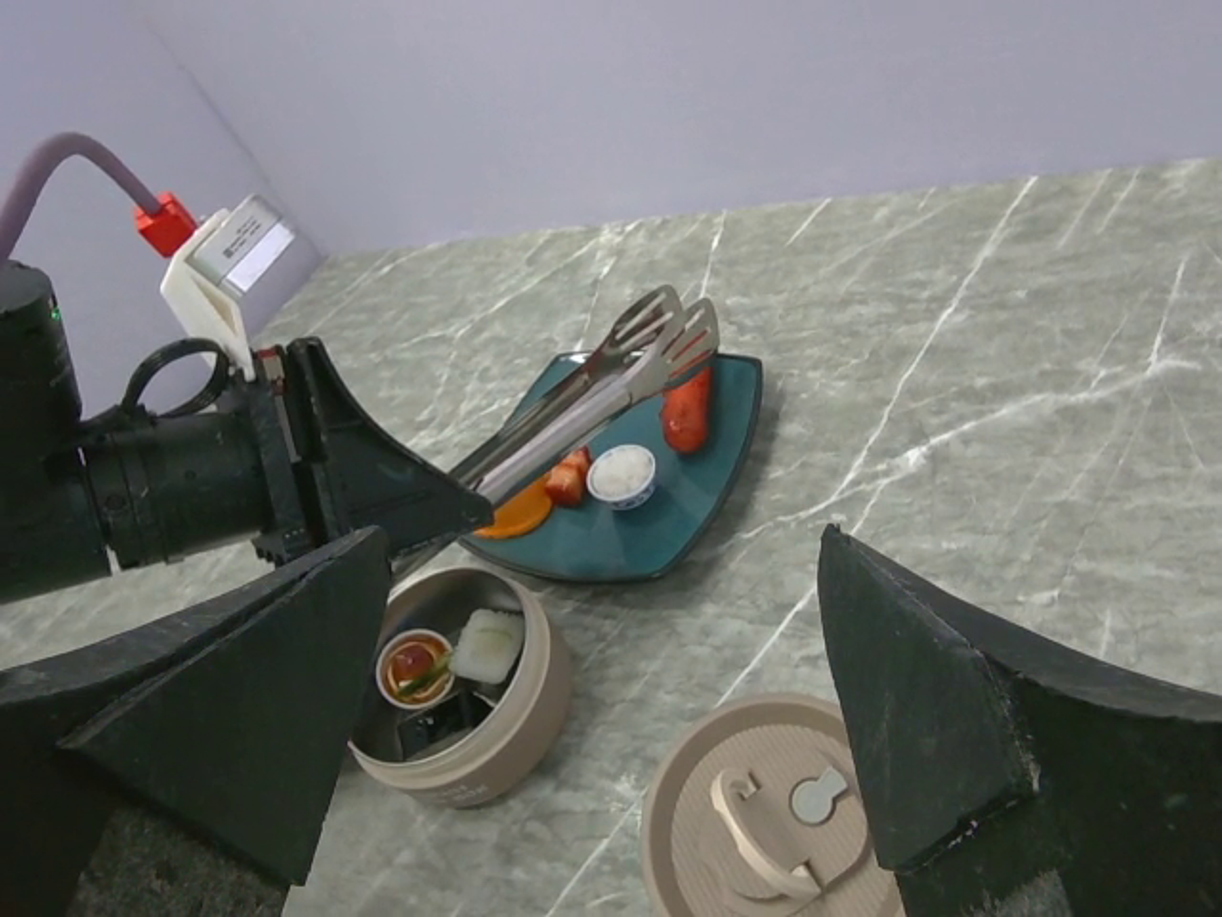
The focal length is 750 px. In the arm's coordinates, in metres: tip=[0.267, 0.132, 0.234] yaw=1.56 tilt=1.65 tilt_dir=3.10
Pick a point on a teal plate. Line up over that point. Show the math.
Teal plate: at (592, 543)
Going straight down, the gripper lands at: (819, 859)
Gap right in the image ≈ -0.104 m
Gap up in the image ≈ 0.182 m
Image right, in the arm's axes = (cos(yaw), sin(yaw)) = (cos(1.56), sin(1.56)) = (0.011, 1.000)
Image up, in the arm's axes = (-sin(yaw), cos(yaw)) = (-1.000, 0.011)
Move = gap right · image right + gap up · image up = -0.104 · (0.011, 1.000) + 0.182 · (-1.000, 0.011) = (-0.183, -0.102) m
New position = tip + move = (0.267, 0.132) + (-0.183, -0.102) = (0.084, 0.030) m
Length of the move = √((-0.183)² + (-0.102)²) = 0.210 m
Lined up before the move (within 0.02 m)? 0.210 ≥ 0.02, so no
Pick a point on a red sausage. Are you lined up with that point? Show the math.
Red sausage: at (684, 405)
Going straight down, the gripper lands at: (819, 859)
Gap right in the image ≈ -0.036 m
Gap up in the image ≈ 0.250 m
Image right, in the arm's axes = (cos(yaw), sin(yaw)) = (cos(1.56), sin(1.56)) = (0.011, 1.000)
Image up, in the arm's axes = (-sin(yaw), cos(yaw)) = (-1.000, 0.011)
Move = gap right · image right + gap up · image up = -0.036 · (0.011, 1.000) + 0.250 · (-1.000, 0.011) = (-0.250, -0.033) m
New position = tip + move = (0.267, 0.132) + (-0.250, -0.033) = (0.017, 0.099) m
Length of the move = √((-0.250)² + (-0.033)²) = 0.252 m
Lined up (within 0.02 m)? 0.252 ≥ 0.02, so no
